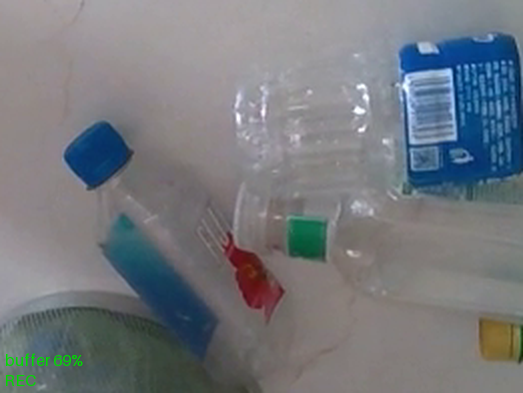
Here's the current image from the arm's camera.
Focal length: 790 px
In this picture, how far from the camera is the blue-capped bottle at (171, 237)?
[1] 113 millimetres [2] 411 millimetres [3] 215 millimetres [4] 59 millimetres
[2] 411 millimetres
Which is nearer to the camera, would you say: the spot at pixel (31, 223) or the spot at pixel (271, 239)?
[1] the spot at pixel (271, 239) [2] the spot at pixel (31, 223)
[1] the spot at pixel (271, 239)
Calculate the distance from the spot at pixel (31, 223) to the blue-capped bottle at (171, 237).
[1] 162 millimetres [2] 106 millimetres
[2] 106 millimetres
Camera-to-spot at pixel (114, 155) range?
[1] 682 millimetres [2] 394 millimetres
[2] 394 millimetres
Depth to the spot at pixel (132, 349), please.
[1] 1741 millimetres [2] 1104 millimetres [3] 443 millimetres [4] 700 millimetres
[3] 443 millimetres
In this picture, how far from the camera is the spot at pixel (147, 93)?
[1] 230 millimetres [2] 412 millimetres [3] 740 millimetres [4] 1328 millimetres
[2] 412 millimetres
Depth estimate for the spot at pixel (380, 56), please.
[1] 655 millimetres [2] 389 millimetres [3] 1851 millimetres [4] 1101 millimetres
[2] 389 millimetres
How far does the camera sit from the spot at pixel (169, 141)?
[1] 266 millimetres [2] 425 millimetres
[2] 425 millimetres
